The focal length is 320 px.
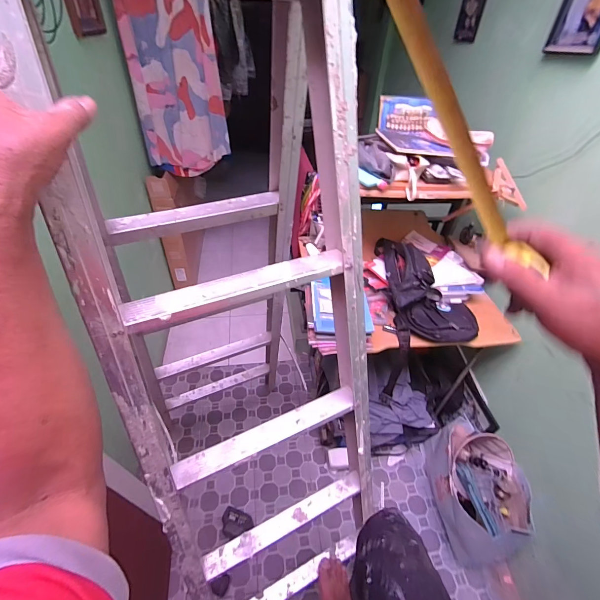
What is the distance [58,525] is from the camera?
0.249 metres

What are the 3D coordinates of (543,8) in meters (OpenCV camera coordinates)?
(0.809, -0.967, 1.063)

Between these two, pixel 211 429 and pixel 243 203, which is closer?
pixel 243 203

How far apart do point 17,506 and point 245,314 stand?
2008mm

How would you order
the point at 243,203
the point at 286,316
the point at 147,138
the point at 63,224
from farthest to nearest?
the point at 286,316 → the point at 147,138 → the point at 243,203 → the point at 63,224

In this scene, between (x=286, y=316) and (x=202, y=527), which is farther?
(x=286, y=316)

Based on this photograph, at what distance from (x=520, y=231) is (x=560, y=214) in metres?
0.989

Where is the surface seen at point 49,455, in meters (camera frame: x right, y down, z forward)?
(-0.196, 0.121, 0.250)

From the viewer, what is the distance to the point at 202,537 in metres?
1.264

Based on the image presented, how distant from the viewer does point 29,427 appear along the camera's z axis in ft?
0.792

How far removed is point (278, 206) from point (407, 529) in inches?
27.51

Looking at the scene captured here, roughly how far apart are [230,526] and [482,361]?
1205 mm

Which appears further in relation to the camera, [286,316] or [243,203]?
[286,316]

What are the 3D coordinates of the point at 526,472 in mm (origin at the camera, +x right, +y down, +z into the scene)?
(794, 607, 1127)

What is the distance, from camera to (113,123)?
1.507 metres

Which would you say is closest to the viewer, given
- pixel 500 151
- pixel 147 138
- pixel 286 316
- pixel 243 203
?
pixel 243 203

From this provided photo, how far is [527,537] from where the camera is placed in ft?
3.531

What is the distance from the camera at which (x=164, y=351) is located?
6.353 ft

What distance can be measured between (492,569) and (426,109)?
1.718 m

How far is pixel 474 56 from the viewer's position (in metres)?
1.467

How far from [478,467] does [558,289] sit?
1.221 metres

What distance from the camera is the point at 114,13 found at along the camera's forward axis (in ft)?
4.555

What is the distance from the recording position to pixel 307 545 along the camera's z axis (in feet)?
4.072
